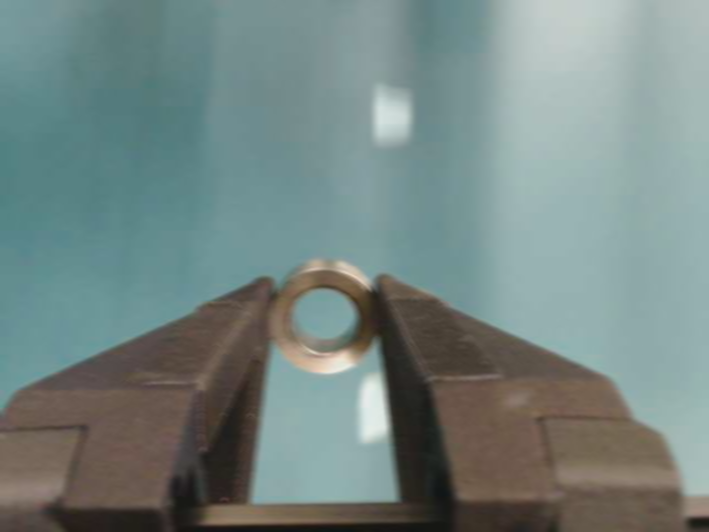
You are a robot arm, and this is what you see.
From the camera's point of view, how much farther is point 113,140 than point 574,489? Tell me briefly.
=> Compared with point 574,489, point 113,140 is farther from the lens by 15.9 centimetres.
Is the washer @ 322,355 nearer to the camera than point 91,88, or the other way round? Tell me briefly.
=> Of point 91,88 and the washer @ 322,355, the lower depth value goes to the washer @ 322,355.
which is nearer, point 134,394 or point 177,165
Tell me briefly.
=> From the camera's viewpoint, the closer of point 134,394 and point 177,165 is point 134,394.
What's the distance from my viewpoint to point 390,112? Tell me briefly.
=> Measured from the camera, point 390,112 is 23.1 centimetres away.
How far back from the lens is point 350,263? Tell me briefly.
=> The range from the camera to point 350,263 is 22.6 centimetres.
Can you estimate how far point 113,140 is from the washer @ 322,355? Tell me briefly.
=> The distance separating the washer @ 322,355 and point 113,140 is roughly 11.2 centimetres.
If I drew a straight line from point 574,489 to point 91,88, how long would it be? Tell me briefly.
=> Point 574,489 and point 91,88 are 20.6 centimetres apart.
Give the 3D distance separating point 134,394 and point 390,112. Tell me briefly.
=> A string stretched from point 134,394 to point 390,112 would measure 16.7 centimetres.
